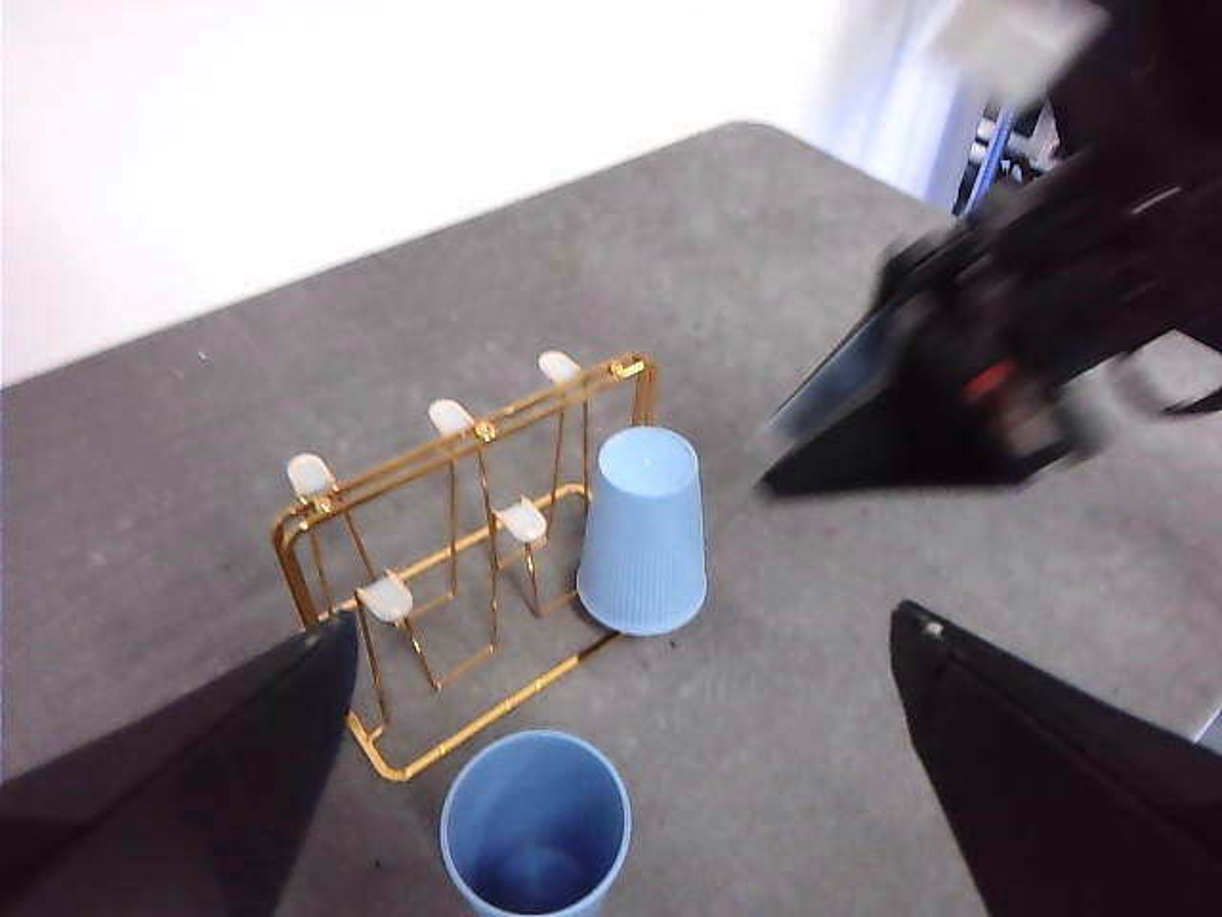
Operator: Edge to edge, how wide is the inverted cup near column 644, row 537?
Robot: approximately 7.1 cm
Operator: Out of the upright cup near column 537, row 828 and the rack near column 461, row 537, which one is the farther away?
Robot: the rack
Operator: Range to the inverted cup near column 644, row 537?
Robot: approximately 49.1 cm
